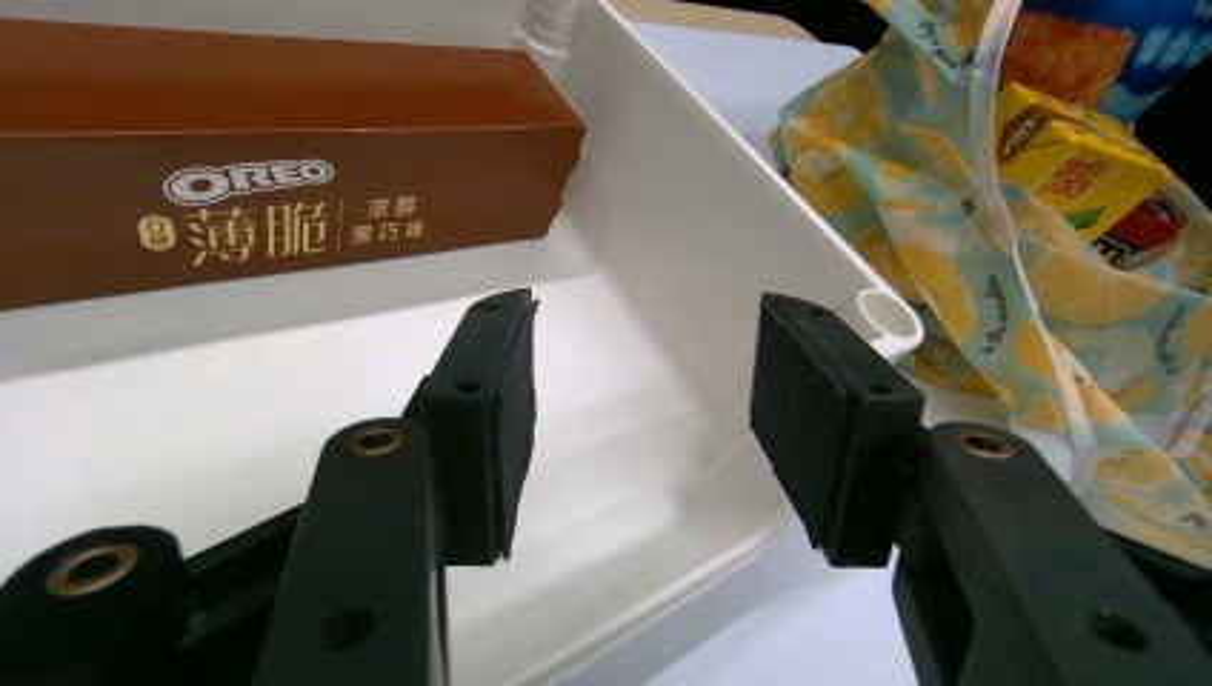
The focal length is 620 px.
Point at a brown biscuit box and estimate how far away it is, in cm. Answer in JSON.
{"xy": [215, 155], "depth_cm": 15.8}
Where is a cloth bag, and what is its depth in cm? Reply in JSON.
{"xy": [1070, 373], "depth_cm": 22.2}
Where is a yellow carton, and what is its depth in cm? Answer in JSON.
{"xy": [1076, 158], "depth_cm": 23.3}
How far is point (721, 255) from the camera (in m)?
0.204
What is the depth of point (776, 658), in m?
0.177
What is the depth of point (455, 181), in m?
0.206
